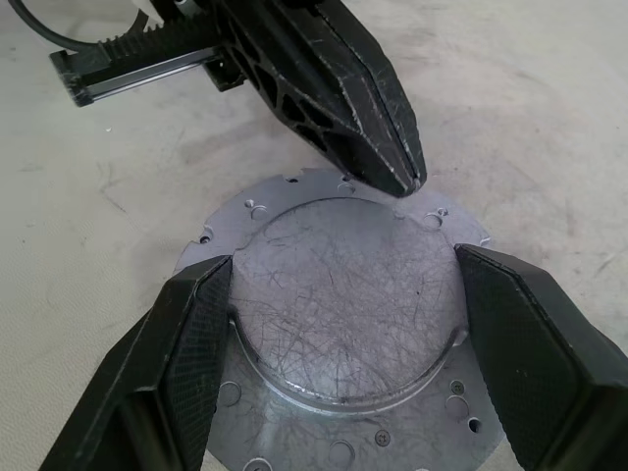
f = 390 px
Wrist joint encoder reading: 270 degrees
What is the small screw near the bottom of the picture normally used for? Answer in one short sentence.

It is used to fasten parts together.

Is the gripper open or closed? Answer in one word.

Open

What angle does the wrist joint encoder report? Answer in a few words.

270 degrees

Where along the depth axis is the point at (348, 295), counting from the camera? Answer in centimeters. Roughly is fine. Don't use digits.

Ten centimetres

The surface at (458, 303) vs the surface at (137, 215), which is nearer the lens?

The surface at (458, 303)

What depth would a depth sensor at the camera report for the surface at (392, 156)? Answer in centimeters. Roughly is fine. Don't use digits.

Nine centimetres

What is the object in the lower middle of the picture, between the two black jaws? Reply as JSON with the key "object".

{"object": "scratched round grey metal plate"}

